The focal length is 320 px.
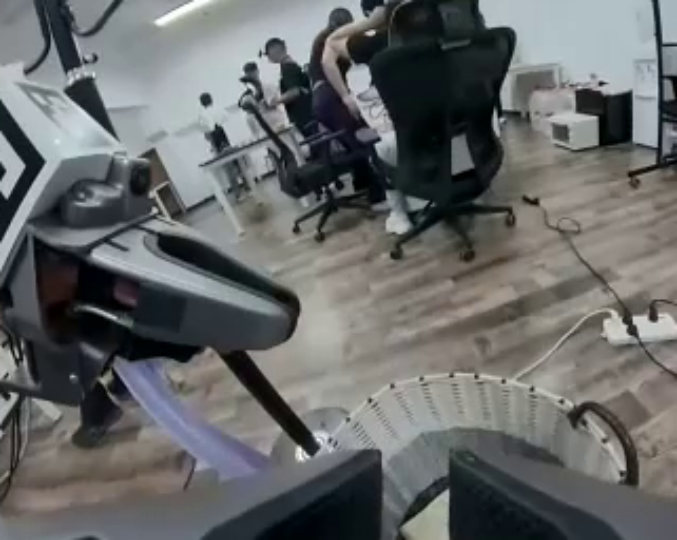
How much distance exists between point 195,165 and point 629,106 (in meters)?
6.310

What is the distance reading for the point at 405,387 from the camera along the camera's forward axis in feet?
1.474

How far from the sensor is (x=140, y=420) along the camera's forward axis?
4.304 ft

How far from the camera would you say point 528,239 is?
4.295 feet

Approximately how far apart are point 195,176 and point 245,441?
5822 mm

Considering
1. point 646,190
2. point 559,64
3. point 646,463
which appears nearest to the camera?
point 646,463

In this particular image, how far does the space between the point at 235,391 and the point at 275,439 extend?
36.3cm

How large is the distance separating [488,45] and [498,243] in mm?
867

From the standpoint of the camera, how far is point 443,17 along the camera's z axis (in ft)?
2.620

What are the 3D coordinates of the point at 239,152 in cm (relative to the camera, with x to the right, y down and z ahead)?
(-90.1, -103.3, 283.3)

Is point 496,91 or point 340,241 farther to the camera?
point 340,241

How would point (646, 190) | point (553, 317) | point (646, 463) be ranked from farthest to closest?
point (646, 190)
point (553, 317)
point (646, 463)

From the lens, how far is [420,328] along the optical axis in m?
1.111

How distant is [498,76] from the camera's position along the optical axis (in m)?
0.963

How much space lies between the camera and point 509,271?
3.858 feet

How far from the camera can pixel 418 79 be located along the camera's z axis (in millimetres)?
943

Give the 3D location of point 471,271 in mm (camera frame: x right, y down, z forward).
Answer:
(564, -1, 1282)

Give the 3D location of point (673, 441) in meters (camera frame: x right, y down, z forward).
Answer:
(0.732, 0.389, 0.401)

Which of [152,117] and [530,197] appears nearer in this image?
[530,197]

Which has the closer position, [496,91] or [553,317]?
[553,317]

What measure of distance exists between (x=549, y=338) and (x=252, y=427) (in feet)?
3.367

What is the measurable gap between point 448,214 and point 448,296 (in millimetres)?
561

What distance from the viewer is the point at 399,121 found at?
1100 mm
